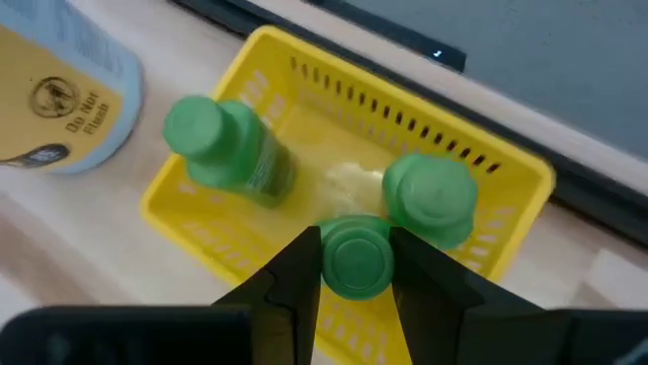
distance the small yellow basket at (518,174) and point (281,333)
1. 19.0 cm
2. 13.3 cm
2. 13.3 cm
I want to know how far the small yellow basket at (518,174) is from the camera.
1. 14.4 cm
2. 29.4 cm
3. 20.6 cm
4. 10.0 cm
1. 14.4 cm
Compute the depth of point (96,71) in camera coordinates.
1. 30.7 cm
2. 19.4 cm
2. 19.4 cm
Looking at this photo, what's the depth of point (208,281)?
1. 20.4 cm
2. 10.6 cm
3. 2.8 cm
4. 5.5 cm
1. 20.4 cm
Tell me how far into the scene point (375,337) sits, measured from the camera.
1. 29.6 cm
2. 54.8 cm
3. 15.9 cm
3. 15.9 cm
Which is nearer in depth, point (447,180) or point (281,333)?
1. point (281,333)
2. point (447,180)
1. point (281,333)
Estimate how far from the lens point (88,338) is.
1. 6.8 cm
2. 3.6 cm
2. 3.6 cm
